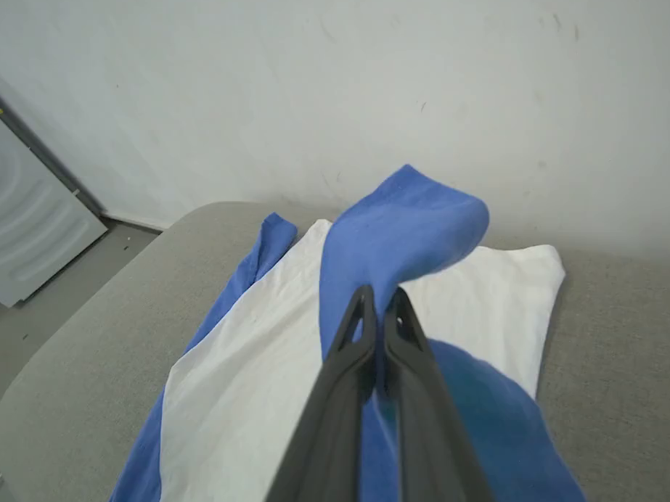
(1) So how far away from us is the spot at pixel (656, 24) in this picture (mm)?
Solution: 269 mm
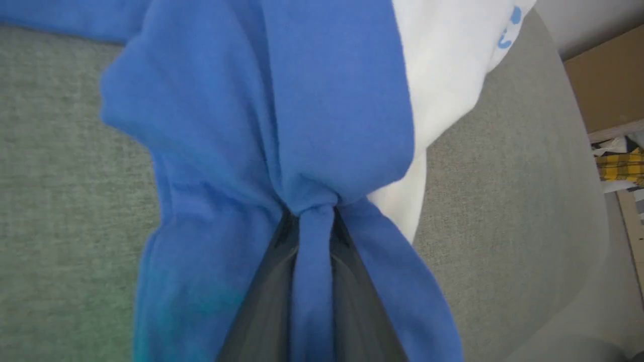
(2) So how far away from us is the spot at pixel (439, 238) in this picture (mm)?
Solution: 152 mm
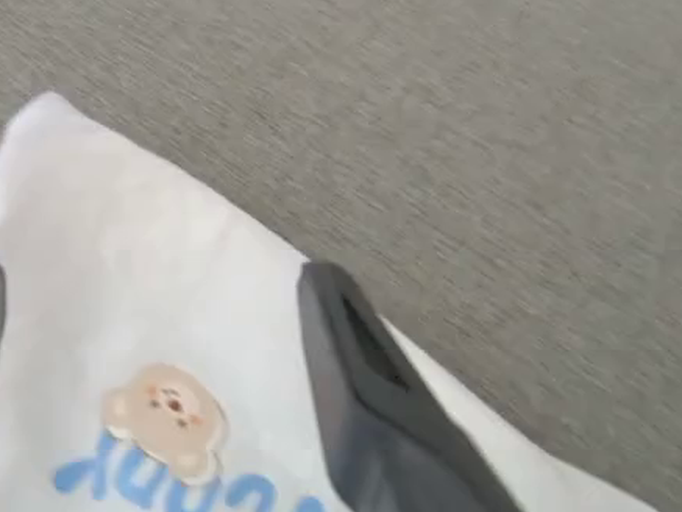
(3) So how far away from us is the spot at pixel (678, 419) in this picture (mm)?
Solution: 223 mm
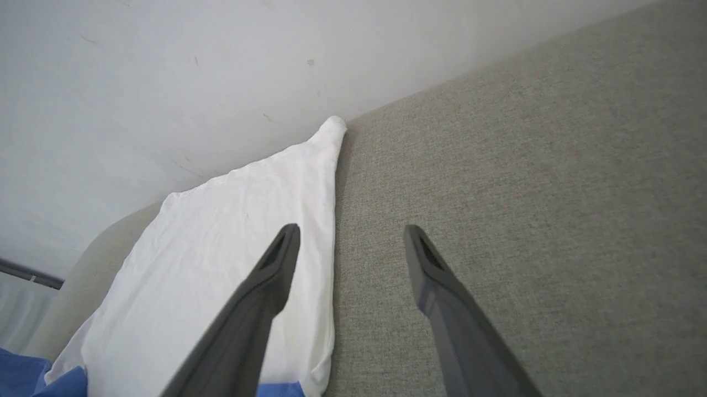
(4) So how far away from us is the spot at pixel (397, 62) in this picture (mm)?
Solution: 389 mm
